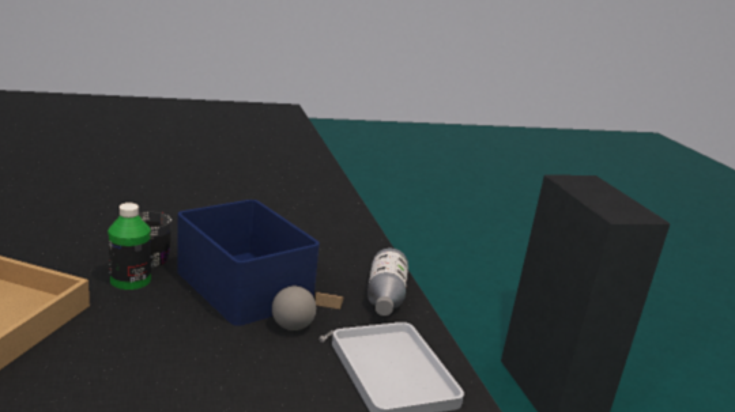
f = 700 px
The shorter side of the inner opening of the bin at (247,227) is 154 millimeters.
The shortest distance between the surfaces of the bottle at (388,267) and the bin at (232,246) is 93 millimeters.
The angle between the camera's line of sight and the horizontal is 22 deg.
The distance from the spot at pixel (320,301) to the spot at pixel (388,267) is 137 millimeters.
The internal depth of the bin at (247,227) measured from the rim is 112 millimeters.
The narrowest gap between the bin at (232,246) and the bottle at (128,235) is 51 millimeters.
